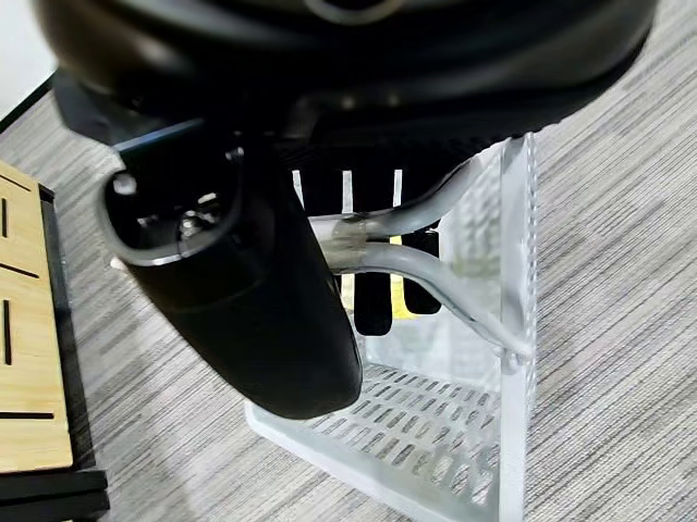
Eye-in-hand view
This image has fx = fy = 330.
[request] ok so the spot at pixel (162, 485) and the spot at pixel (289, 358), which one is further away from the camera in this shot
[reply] The spot at pixel (162, 485) is farther.
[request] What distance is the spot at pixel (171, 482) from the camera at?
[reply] 70.3 cm.
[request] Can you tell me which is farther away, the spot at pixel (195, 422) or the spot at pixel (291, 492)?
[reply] The spot at pixel (195, 422), it's more distant.
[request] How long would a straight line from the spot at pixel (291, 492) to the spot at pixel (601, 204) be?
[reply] I'd say 77.0 cm.
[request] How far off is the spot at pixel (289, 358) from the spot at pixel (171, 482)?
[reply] About 84.3 cm apart.
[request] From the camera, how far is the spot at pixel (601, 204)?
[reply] I'd say 59.0 cm.
